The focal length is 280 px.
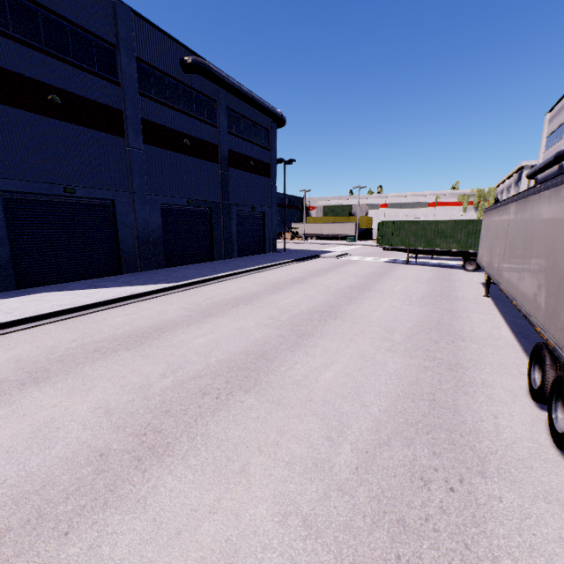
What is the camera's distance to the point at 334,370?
6250 mm

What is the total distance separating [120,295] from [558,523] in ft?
43.3

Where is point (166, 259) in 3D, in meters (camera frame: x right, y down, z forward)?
(-8.30, -1.61, 20.19)

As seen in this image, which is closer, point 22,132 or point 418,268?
point 22,132

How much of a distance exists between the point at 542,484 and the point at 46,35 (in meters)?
22.1

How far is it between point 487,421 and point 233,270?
1599cm

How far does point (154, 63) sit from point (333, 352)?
68.5 ft

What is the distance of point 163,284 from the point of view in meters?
14.2

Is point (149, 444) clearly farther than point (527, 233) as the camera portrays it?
No

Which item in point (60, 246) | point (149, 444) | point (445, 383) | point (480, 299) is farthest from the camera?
point (60, 246)

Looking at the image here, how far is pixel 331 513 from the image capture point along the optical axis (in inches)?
123

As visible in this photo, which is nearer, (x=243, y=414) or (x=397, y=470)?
(x=397, y=470)

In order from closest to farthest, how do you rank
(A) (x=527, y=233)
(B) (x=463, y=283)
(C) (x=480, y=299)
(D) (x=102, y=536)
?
(D) (x=102, y=536)
(A) (x=527, y=233)
(C) (x=480, y=299)
(B) (x=463, y=283)

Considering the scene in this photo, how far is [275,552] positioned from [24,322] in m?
10.3

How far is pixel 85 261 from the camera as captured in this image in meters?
15.7

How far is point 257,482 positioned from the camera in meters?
3.51

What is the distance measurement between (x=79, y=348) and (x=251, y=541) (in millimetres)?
6749

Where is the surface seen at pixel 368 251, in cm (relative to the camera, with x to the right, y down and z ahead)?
(1116, -391, 3625)

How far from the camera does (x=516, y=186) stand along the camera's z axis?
63344 millimetres

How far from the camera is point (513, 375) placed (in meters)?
6.04

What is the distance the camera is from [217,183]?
23.4 metres

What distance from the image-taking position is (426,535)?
2.91 meters

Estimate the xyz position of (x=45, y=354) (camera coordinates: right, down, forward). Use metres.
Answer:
(-5.86, 1.80, 6.99)
